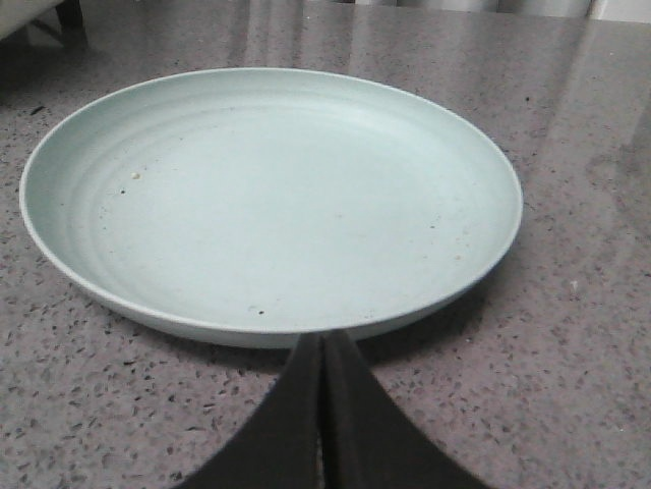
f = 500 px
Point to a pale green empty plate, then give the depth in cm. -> <263, 193>, 23.7 cm
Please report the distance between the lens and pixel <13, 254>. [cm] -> approx. 19.7 cm
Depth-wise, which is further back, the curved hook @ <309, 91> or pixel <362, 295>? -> not found
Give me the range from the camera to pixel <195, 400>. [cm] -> approx. 15.2 cm
